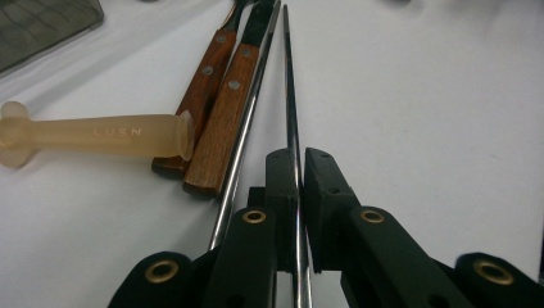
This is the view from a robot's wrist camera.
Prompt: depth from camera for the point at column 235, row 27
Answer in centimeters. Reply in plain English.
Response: The distance from the camera to the point at column 235, row 27 is 18.2cm.

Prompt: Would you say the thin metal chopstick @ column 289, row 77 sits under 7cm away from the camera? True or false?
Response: false

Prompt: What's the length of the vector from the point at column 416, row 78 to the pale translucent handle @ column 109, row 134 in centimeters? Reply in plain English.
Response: The vector from the point at column 416, row 78 to the pale translucent handle @ column 109, row 134 has a length of 18.9cm.

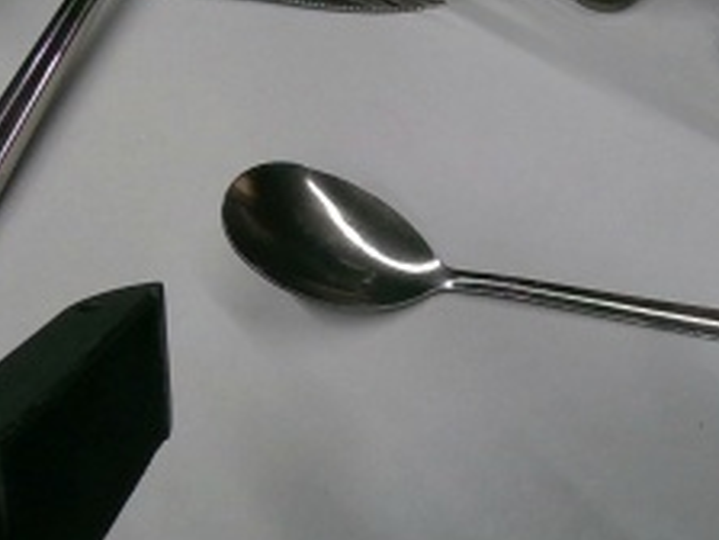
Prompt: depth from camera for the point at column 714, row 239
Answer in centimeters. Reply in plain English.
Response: The distance from the camera to the point at column 714, row 239 is 15.3cm.

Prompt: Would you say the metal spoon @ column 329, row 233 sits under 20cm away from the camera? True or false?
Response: true

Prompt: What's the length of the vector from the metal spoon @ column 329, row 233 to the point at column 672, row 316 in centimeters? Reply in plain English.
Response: The vector from the metal spoon @ column 329, row 233 to the point at column 672, row 316 has a length of 7.5cm.

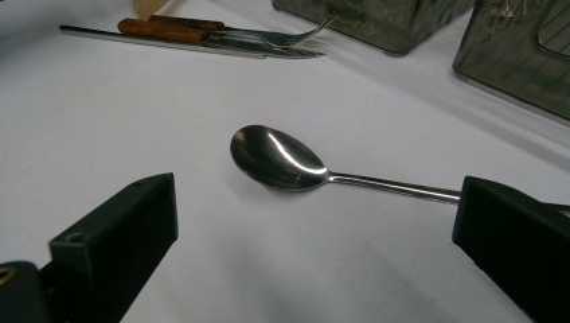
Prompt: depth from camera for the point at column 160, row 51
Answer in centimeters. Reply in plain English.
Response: The distance from the camera to the point at column 160, row 51 is 25.7cm.

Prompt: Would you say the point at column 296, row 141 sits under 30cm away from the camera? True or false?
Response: true

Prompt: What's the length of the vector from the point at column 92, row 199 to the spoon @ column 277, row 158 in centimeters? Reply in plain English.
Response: The vector from the point at column 92, row 199 to the spoon @ column 277, row 158 has a length of 10.7cm.

